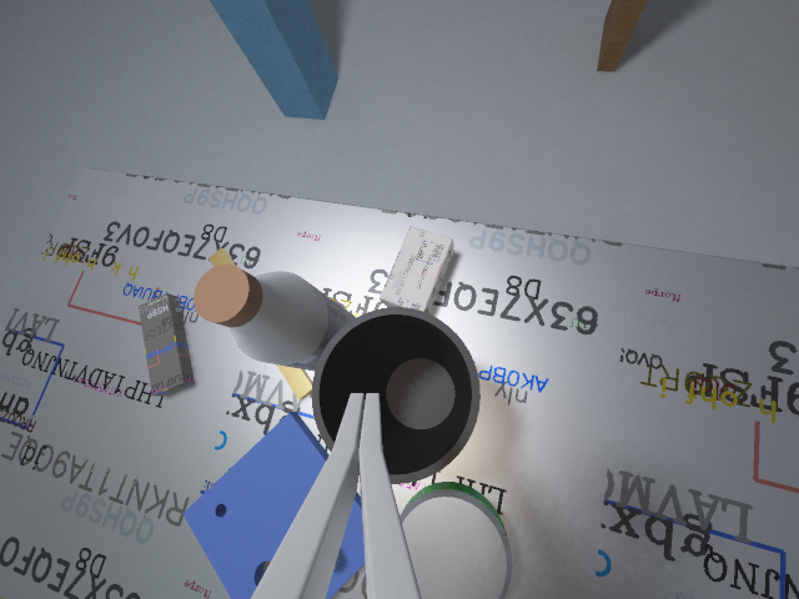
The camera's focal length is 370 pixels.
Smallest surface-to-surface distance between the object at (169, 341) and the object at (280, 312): 11.9 centimetres
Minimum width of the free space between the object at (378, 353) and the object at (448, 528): 3.1 centimetres
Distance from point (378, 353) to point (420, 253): 9.7 centimetres
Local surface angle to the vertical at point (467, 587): 90 degrees
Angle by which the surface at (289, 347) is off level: 65 degrees
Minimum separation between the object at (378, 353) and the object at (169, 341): 18.2 centimetres
